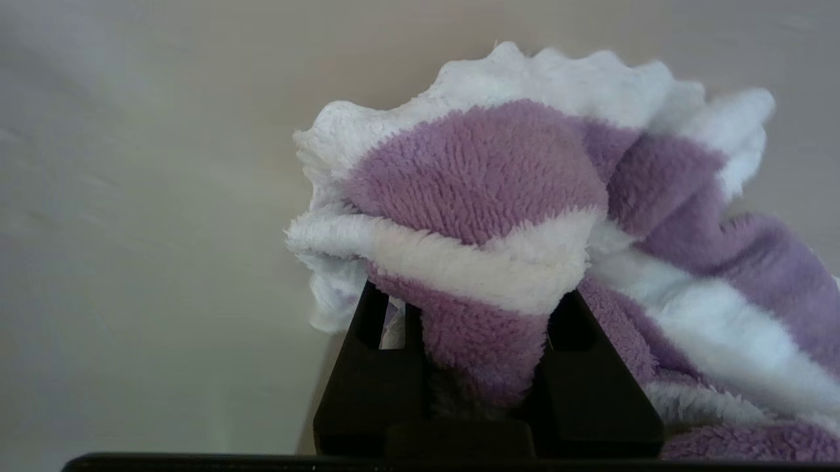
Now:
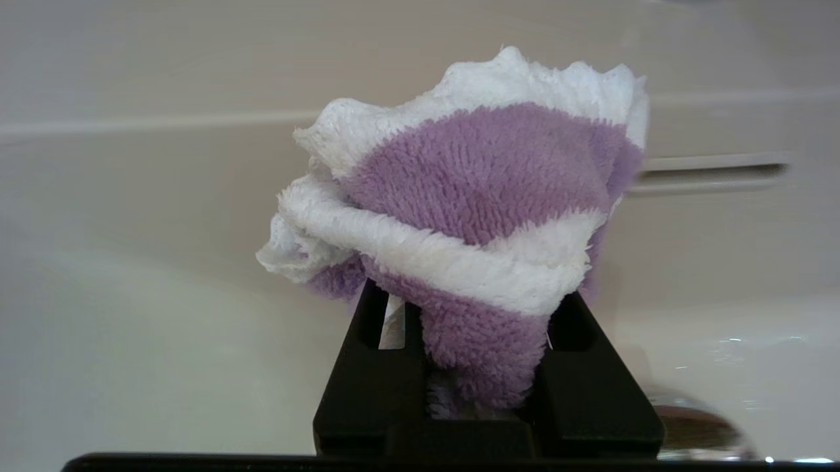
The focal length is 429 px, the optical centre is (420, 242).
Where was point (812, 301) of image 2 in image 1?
out of view
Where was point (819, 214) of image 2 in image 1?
out of view
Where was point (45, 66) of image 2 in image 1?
out of view
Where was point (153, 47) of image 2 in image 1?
out of view
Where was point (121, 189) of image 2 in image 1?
[299, 72]
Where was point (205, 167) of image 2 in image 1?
[430, 45]
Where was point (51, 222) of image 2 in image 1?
[198, 114]
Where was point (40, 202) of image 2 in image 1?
[188, 82]
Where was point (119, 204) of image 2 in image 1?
[290, 95]
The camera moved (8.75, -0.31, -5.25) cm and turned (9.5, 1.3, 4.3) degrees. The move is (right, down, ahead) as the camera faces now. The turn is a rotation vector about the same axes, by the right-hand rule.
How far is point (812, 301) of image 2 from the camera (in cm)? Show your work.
Same point in image 1: out of view, so can't triangulate
Depth ≈ 23.5 cm
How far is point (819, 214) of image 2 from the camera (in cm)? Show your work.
Same point in image 1: out of view, so can't triangulate
Depth ≈ 20.9 cm
